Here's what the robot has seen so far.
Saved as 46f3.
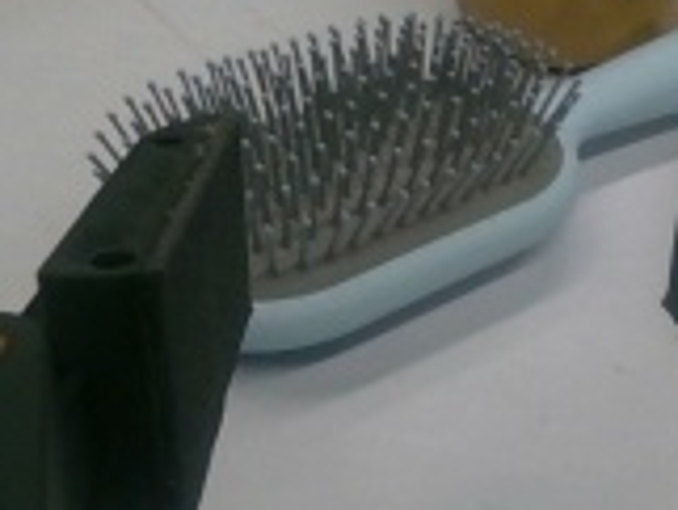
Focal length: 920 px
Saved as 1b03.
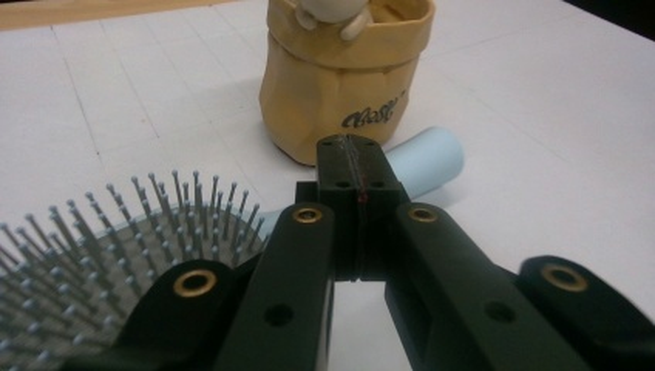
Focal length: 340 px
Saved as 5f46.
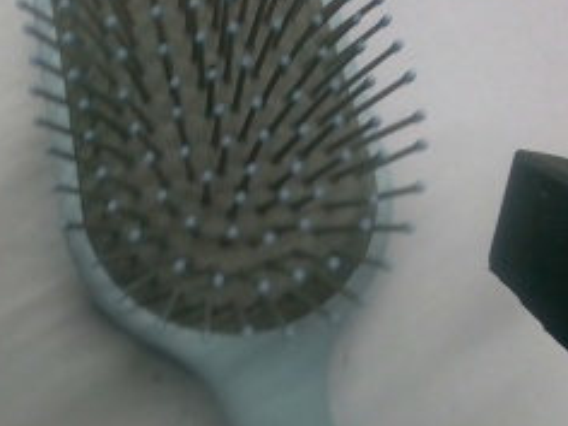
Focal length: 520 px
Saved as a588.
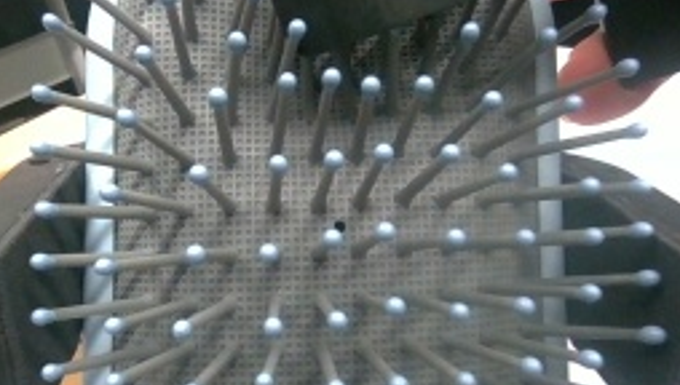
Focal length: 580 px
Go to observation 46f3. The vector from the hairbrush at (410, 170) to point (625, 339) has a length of 6.2 cm.
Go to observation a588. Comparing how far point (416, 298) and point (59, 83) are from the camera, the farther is point (59, 83).
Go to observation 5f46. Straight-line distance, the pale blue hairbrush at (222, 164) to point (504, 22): 9.9 cm.
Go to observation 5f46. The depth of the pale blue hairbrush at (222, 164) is 10.5 cm.
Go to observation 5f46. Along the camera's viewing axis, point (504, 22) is 15.5 cm out.
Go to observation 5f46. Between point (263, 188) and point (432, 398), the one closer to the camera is point (263, 188).
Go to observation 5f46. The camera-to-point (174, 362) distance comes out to 11.7 cm.
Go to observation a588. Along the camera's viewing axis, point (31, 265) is 7.6 cm out.
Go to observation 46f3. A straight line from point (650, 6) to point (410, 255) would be 14.9 cm long.
